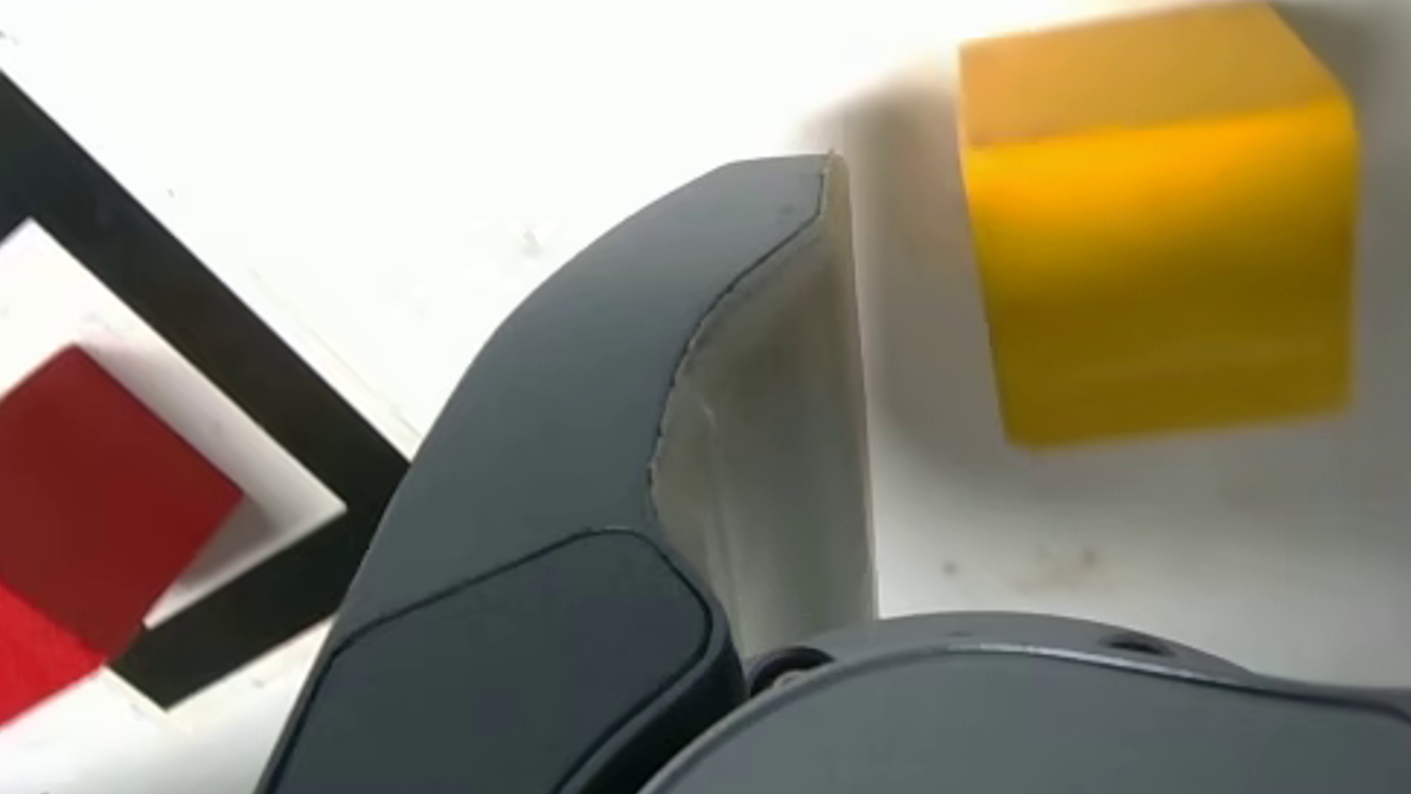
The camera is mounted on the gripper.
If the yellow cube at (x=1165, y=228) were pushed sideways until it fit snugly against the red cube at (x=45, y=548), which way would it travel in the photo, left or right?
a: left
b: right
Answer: a
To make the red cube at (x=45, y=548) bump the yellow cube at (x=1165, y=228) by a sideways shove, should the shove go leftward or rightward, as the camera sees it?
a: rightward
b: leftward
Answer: a
